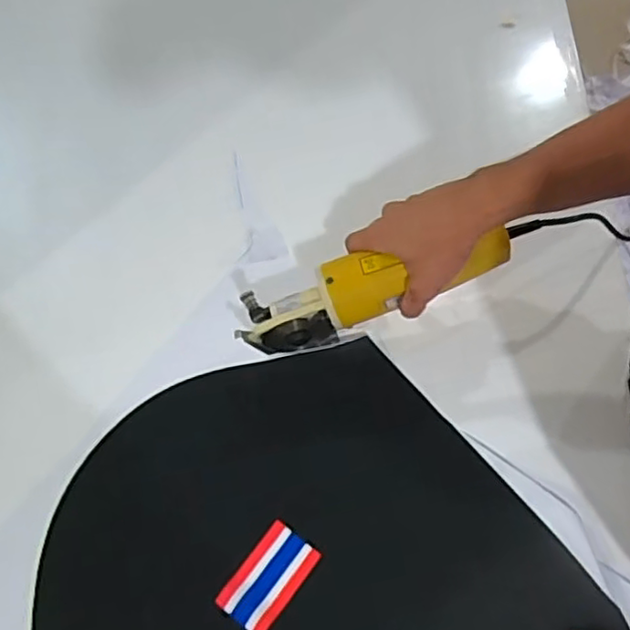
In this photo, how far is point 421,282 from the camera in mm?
519

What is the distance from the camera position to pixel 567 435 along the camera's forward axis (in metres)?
0.560

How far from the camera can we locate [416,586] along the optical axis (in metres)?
0.536

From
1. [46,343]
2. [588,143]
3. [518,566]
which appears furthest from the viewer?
[46,343]

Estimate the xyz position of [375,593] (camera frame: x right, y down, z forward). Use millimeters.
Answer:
(55, 230, 540)

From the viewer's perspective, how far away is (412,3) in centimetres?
88.4

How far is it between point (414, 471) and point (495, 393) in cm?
10.4

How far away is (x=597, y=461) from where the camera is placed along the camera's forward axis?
0.547 m

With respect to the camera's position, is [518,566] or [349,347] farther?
[349,347]

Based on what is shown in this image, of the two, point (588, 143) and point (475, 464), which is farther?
point (475, 464)

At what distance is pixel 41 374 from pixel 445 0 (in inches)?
27.18

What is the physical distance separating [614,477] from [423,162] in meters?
0.380

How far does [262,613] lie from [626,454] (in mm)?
338

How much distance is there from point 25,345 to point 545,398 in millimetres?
514

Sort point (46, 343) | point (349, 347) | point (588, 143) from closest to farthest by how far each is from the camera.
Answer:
point (588, 143) < point (349, 347) < point (46, 343)

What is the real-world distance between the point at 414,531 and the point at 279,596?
0.122 m

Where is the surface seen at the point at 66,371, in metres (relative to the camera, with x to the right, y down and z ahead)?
(-0.239, 0.055, 0.700)

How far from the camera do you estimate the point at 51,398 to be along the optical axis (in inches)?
27.05

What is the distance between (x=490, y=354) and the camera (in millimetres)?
591

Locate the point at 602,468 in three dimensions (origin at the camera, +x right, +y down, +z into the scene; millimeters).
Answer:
(259, 137, 544)

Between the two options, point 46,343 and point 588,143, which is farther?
point 46,343

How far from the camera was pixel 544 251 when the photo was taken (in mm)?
628

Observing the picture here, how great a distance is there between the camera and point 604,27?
65.36 inches
